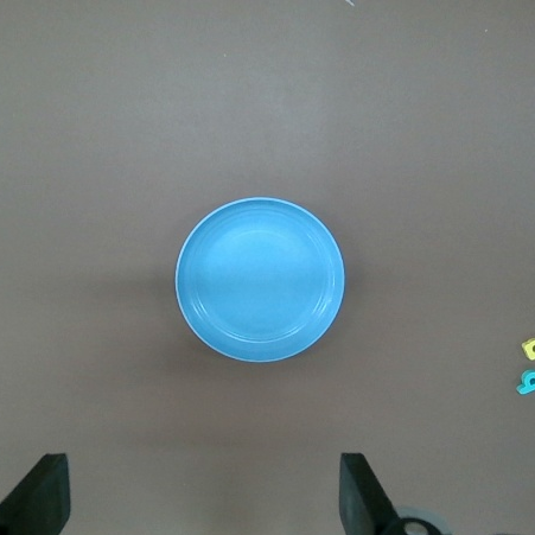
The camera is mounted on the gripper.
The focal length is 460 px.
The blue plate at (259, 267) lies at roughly 55 cm from the camera.
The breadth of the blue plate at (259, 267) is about 20 cm.
